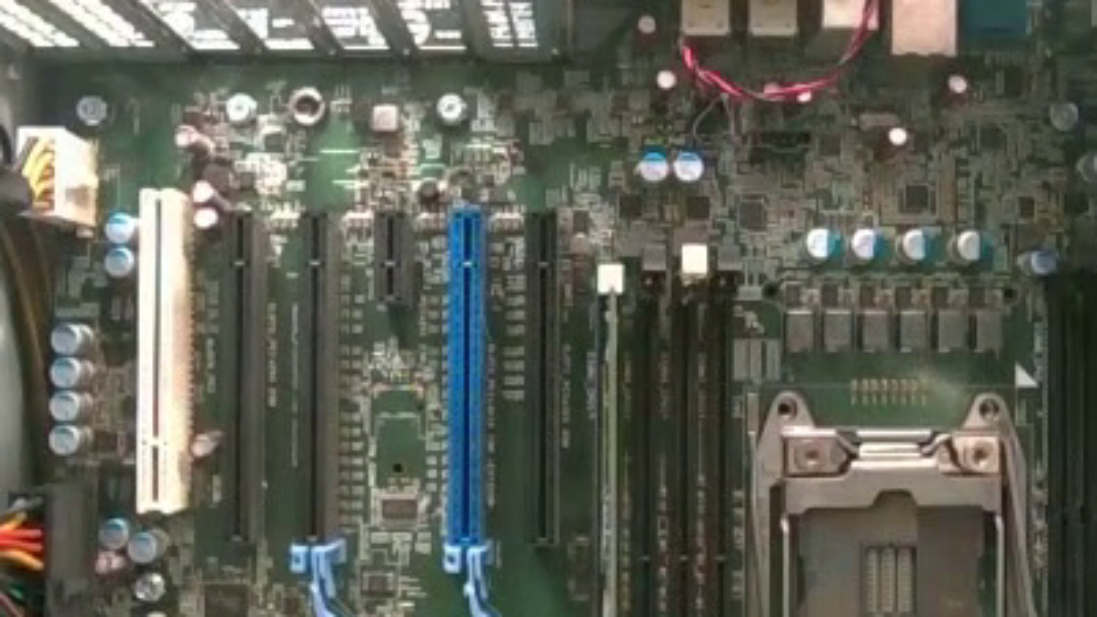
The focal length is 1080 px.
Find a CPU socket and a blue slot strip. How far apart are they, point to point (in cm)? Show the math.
CPU socket: at (882, 580), depth ≈ 29.8 cm
Blue slot strip: at (465, 244), depth ≈ 29.3 cm
Offset in the image plane ≈ 14.8 cm
Depth offset = 29.8 − 29.3 = 0.5 cm
Total distance = √(offset in the image plane² + depth offset²) = √(14.8² + 0.5²) = 14.8 cm
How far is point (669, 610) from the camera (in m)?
0.297
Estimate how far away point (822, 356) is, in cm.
30.1
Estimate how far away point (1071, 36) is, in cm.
29.7
